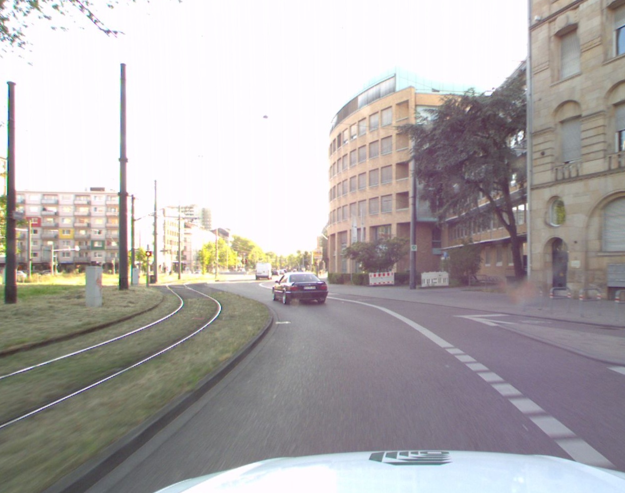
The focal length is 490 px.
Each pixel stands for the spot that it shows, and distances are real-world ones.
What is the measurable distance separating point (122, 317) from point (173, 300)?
9.66m

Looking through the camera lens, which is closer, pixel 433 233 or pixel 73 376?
pixel 73 376

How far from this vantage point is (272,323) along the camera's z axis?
1412 cm

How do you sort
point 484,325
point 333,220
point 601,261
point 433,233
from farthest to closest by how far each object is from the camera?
1. point 333,220
2. point 433,233
3. point 601,261
4. point 484,325

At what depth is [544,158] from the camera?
73.5 ft

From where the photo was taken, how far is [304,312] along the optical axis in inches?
687

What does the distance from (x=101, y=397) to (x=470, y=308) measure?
44.7ft

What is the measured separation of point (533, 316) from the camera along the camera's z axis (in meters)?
14.1

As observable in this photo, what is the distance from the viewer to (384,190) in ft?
194

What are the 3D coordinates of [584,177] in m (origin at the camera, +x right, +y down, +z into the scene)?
(12.26, -3.11, 20.18)

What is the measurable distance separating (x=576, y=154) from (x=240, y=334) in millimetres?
18367

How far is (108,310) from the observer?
16186 millimetres

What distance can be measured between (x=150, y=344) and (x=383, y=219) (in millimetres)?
50710

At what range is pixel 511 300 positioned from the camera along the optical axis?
19.9 meters

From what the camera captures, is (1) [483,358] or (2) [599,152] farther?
(2) [599,152]

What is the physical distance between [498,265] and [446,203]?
50.6ft

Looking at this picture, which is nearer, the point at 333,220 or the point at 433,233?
the point at 433,233

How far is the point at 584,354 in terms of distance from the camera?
7.15 m

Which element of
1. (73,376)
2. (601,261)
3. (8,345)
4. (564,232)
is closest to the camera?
(73,376)

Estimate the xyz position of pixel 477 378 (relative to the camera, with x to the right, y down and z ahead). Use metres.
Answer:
(2.18, 1.71, 6.04)

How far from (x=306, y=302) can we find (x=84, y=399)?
16.7 metres

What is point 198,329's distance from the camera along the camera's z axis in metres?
12.4

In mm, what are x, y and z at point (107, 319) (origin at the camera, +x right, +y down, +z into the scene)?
(-5277, 1964, 14328)
